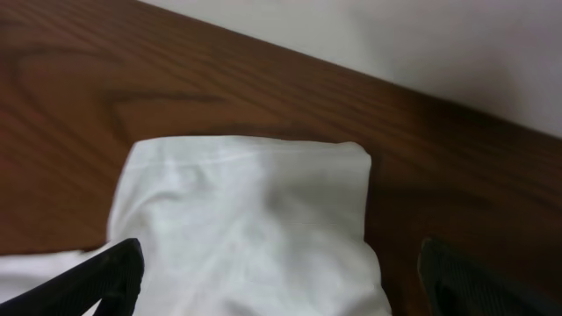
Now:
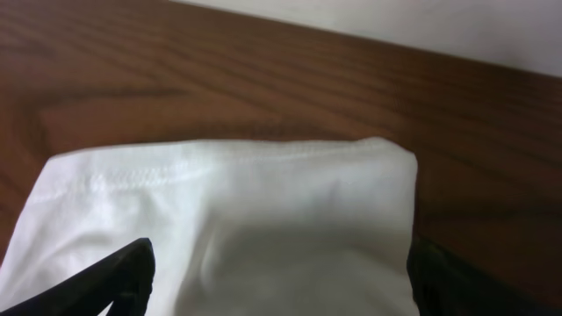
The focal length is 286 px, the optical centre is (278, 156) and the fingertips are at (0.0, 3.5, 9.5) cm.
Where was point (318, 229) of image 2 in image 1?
[313, 198]
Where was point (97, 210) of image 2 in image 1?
[168, 177]
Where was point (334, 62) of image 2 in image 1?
[329, 87]
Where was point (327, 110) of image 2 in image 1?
[322, 120]
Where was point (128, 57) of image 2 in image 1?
[181, 69]
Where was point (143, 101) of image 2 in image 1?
[194, 103]
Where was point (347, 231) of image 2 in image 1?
[330, 200]
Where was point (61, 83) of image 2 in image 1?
[130, 85]
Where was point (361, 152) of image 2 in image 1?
[341, 151]
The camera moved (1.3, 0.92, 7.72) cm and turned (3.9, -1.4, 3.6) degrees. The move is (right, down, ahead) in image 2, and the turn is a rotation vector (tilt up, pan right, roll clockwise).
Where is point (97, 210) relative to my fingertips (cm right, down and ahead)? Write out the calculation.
In image 1: (168, 177)
Lens distortion: small
Without the rotation = (168, 177) rotated by (-3.9, 1.4, -3.6) degrees = (177, 203)
Disparity in x = 177 − 97 = 80 px
Pixels from centre = 177 − 278 = -101 px
Depth = (focal length × move right − pixels from centre × move ahead) ÷ disparity = (286 × 1.3 − (-101) × 7.72) ÷ 80 = (371.8 − (-779.72)) ÷ 80 = 1151.52 ÷ 80 = 14.4 cm
Right of the camera = (x − centre x) × depth ÷ focal length = (97 − 278) × 14.4 ÷ 286 = -9.1 cm
Down from the camera = (y − centre y) × depth ÷ focal length = (210 − 156) × 14.4 ÷ 286 = 2.7 cm
From the fingertips = (right, down, depth) − fingertips = (-9.1, 2.7, 14.4) − (0.0, 3.5, 9.5) = (-9.1, -0.8, 4.9) cm
Between the fingers? no
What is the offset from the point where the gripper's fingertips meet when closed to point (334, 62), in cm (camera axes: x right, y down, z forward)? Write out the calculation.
In image 1: (329, 87)
Lens distortion: small
Without the rotation = (329, 87) rotated by (-3.9, 1.4, -3.6) degrees = (332, 104)
Disparity in y = 104 − 62 = 42 px
Pixels from centre = 104 − 156 = -52 px
Depth = (focal length × move down − pixels from centre × move ahead) ÷ disparity = (286 × 0.92 − (-52) × 7.72) ÷ 42 = (263.12 − (-401.44)) ÷ 42 = 664.56 ÷ 42 = 15.8 cm
Right of the camera = (x − centre x) × depth ÷ focal length = (334 − 278) × 15.8 ÷ 286 = 3.1 cm
Down from the camera = (y − centre y) × depth ÷ focal length = (62 − 156) × 15.8 ÷ 286 = -5.2 cm
From the fingertips = (right, down, depth) − fingertips = (3.1, -5.2, 15.8) − (0.0, 3.5, 9.5) = (3.1, -8.7, 6.3) cm
Between the fingers? no
